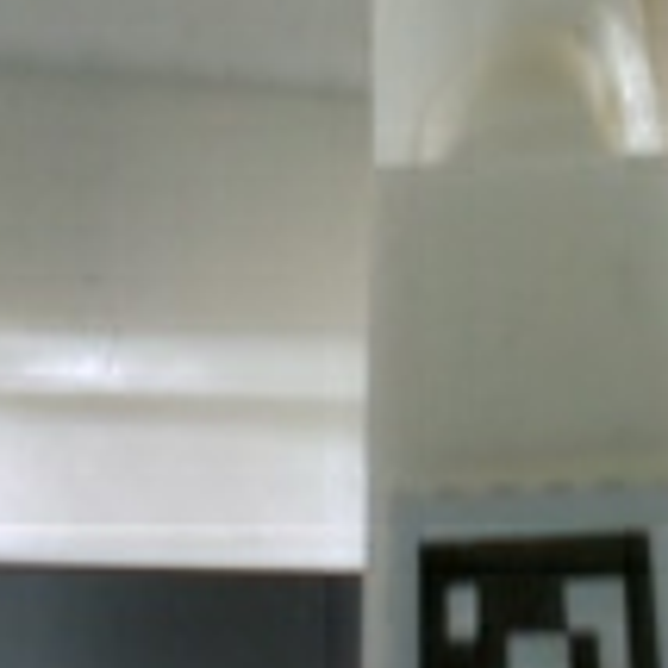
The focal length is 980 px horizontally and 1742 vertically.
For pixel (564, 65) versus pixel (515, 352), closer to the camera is pixel (515, 352).
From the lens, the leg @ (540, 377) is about 2.9 in away.
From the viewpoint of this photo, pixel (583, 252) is 3.0 in away.
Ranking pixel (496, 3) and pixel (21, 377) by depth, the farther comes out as pixel (21, 377).
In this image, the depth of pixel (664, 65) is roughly 4.6 in.
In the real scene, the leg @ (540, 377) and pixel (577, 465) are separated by 0.2 in, point to point.
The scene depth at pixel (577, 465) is 2.9 in.
